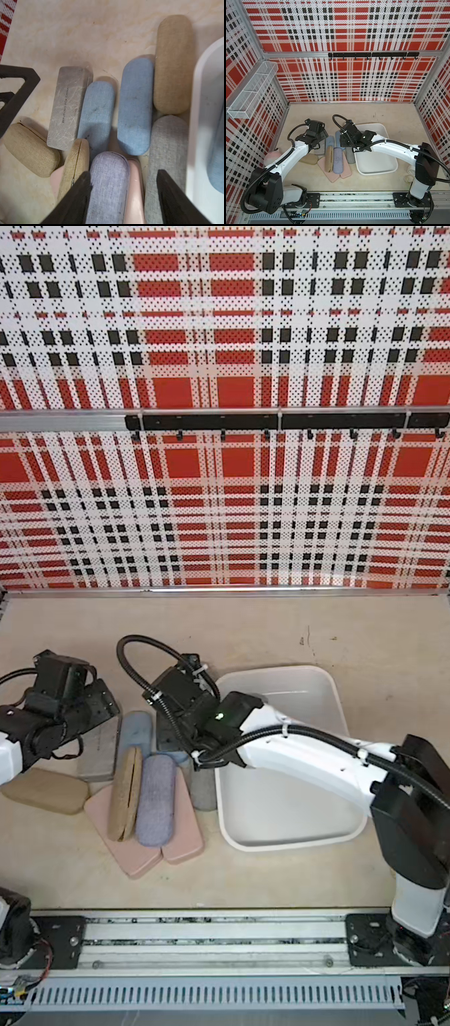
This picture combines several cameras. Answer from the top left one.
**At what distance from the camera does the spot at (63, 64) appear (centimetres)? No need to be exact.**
33

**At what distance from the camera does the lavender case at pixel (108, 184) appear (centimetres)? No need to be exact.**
18

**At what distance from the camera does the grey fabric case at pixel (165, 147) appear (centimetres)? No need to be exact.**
18

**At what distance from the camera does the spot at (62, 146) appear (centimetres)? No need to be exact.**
26

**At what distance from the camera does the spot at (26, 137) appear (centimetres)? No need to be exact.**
30

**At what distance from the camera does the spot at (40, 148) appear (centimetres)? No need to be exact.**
28

